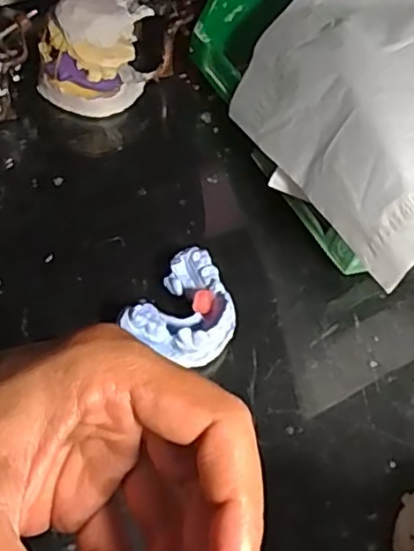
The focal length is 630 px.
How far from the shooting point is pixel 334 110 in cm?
33.4

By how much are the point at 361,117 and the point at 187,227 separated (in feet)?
0.420

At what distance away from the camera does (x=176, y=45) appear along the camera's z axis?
0.436 metres

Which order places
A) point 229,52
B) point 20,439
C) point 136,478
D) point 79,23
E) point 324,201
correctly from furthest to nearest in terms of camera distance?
point 229,52, point 79,23, point 324,201, point 136,478, point 20,439

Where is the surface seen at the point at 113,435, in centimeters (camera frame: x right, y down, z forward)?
(-2.9, 4.8, 20.1)

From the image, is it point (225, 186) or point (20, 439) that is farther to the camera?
point (225, 186)

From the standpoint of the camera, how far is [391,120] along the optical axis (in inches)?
12.14

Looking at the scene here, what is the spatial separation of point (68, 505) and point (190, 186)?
229mm

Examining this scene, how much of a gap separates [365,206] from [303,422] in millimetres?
116

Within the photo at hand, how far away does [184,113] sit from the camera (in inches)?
17.68

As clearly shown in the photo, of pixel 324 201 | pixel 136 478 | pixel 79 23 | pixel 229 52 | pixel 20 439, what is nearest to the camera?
pixel 20 439

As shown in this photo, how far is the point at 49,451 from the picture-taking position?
0.603 feet

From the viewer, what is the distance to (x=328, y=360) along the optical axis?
0.358 m

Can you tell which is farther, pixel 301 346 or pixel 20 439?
pixel 301 346

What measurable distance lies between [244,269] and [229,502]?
0.211 m

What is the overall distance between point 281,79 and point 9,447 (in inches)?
10.55

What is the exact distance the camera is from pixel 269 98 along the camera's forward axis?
37.8 centimetres

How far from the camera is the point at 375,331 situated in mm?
368

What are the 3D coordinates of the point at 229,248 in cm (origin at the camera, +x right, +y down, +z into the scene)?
(1.4, -1.8, 38.5)

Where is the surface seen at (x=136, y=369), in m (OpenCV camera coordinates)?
(-0.021, 0.027, 0.190)

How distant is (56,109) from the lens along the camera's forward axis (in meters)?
0.431

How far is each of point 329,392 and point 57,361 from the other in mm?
195
